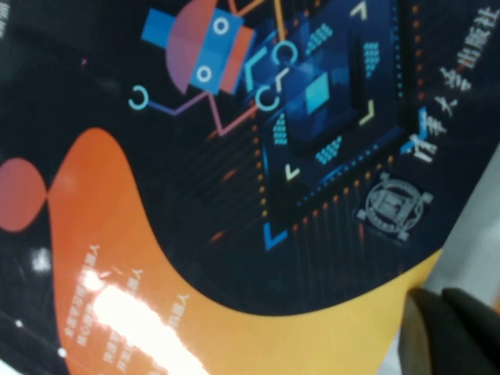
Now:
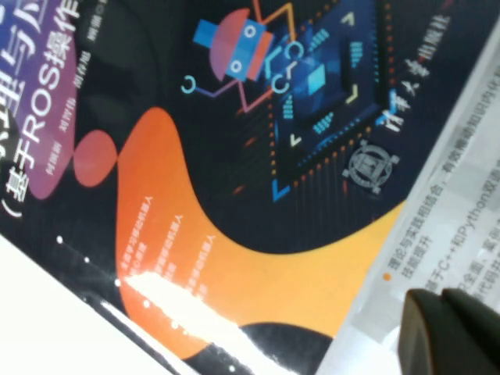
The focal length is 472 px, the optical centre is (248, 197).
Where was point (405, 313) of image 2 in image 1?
on the gripper
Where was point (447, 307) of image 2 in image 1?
on the gripper
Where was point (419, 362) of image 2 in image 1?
on the gripper
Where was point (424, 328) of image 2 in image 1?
on the gripper
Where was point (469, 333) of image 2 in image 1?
on the gripper
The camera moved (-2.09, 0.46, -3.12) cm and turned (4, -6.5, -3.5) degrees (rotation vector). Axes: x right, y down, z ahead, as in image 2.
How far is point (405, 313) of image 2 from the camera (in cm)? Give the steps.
Match in image 1: it moves with the camera, so can't triangulate
Depth by eye ≈ 11.5 cm
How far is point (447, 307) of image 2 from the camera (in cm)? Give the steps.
Match in image 1: it moves with the camera, so can't triangulate
Depth by eye ≈ 10.3 cm
